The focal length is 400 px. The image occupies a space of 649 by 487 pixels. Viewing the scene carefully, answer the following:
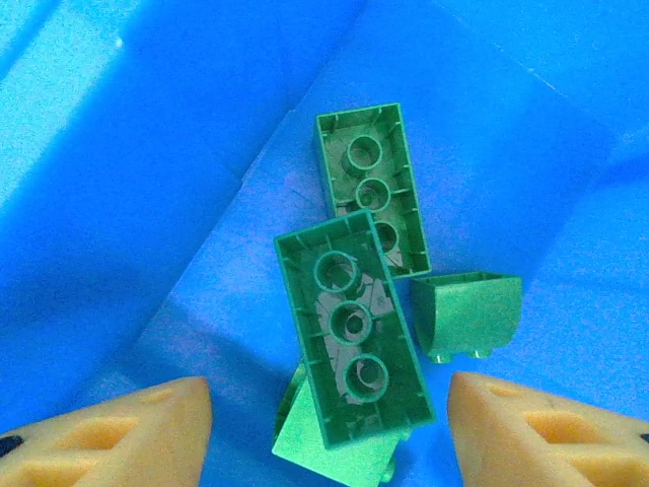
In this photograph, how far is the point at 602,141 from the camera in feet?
0.56

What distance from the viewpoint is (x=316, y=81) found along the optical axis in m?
0.16

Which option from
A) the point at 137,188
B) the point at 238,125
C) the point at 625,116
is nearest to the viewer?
the point at 137,188

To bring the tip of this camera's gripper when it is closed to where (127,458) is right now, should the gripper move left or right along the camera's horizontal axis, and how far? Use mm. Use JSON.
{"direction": "left", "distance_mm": 31}

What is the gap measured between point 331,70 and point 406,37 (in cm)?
3.5

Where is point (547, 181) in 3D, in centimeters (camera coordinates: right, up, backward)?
(9.6, 2.7, -17.1)

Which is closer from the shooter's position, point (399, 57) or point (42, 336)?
point (42, 336)

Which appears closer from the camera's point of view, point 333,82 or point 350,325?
point 350,325

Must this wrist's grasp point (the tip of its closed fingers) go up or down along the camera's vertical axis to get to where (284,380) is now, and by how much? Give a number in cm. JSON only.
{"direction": "down", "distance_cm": 2.1}

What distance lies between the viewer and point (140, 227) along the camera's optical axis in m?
0.10

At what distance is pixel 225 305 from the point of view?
16.1 cm

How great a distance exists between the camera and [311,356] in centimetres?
11.5

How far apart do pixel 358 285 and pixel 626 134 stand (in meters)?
0.14

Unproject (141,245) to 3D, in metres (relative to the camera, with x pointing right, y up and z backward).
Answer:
(-0.048, 0.000, -0.103)

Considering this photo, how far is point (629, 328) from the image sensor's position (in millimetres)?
116

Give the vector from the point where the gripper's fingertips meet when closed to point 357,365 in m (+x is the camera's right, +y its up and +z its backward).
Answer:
(0.008, 0.000, -0.021)

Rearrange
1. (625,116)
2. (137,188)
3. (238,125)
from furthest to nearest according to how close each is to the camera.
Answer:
(625,116) > (238,125) > (137,188)

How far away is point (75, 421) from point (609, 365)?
0.445ft

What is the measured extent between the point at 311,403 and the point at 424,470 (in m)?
0.06

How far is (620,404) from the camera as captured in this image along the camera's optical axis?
10.5 cm

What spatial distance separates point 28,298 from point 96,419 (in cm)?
2.5

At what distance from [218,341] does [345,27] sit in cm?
13.5

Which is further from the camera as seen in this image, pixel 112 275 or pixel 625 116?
pixel 625 116

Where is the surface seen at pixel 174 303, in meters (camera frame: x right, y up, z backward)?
(-0.061, -0.024, -0.159)

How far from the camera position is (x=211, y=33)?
72 millimetres

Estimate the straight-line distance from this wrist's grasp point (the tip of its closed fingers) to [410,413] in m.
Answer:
0.03

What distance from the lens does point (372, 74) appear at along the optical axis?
0.545 ft
